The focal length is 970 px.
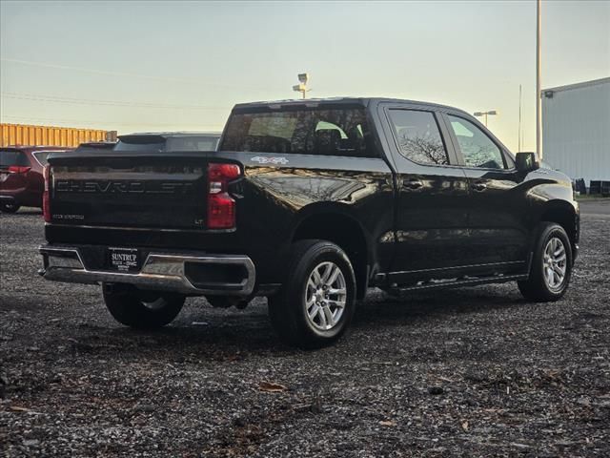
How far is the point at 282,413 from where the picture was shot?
5.14 meters

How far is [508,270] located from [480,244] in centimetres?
64

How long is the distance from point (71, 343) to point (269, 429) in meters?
2.76

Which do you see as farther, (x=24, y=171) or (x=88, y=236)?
(x=24, y=171)

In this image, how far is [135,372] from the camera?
610 cm

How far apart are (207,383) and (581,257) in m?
9.45

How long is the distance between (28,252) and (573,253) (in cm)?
827

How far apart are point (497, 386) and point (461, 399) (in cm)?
40

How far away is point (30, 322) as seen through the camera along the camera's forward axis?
8.12 m

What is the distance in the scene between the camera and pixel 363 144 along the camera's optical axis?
308 inches

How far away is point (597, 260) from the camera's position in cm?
1364

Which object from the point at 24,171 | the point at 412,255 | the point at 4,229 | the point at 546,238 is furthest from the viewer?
the point at 24,171

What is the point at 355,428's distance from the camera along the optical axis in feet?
15.9

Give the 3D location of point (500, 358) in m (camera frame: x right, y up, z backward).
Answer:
(1.35, -0.89, -6.67)

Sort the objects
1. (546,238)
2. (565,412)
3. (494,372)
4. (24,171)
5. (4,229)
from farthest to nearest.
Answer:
(24,171) → (4,229) → (546,238) → (494,372) → (565,412)

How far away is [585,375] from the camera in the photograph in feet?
19.9

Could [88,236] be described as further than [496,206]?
No

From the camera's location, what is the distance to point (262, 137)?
8.31 metres

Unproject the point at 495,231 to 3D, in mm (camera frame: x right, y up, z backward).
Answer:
(1742, -22, -8859)

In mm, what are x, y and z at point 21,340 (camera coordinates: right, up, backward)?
(-2126, -832, -7250)

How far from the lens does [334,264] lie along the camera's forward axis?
713cm

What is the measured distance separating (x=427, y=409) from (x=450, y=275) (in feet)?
10.6

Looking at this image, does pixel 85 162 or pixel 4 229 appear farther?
pixel 4 229
